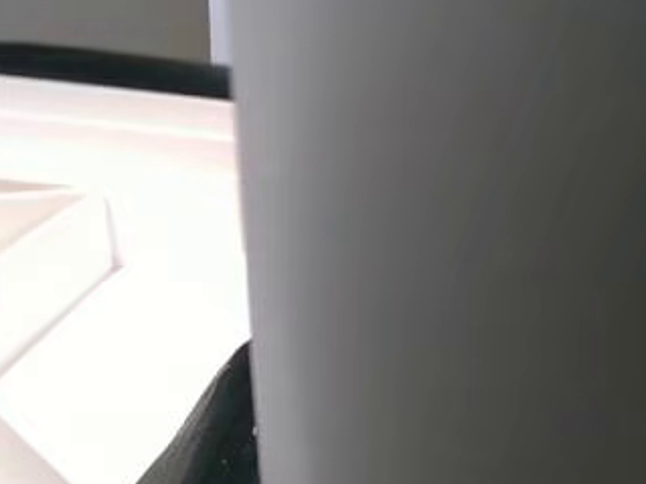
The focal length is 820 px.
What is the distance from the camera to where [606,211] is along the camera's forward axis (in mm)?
51

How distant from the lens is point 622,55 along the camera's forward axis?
4.8 centimetres

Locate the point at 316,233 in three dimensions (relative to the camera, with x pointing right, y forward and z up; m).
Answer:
(0.000, 0.061, 0.001)

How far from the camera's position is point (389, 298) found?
58 mm

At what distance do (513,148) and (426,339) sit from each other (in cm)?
1.5

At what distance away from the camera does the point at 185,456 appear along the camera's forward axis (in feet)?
0.240

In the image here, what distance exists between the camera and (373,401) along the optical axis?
61mm

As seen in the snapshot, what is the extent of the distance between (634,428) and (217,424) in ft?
0.121

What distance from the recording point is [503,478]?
0.194 feet

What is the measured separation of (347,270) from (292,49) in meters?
0.016

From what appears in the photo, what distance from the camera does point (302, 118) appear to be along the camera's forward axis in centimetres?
5.9

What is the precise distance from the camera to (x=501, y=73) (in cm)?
5.1

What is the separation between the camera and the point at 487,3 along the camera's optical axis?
51mm

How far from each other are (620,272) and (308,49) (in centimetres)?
2.6

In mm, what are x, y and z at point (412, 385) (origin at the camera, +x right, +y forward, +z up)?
(6, 59, -10)

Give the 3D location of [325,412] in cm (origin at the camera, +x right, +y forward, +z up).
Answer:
(0.0, 6.4, -1.3)

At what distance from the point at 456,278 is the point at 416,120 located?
1.1 cm
